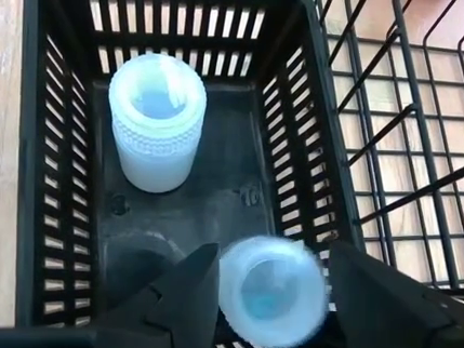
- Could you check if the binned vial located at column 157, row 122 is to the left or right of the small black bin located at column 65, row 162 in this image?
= right
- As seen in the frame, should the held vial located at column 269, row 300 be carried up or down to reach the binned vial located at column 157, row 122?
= up
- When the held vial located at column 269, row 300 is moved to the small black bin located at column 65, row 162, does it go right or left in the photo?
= left
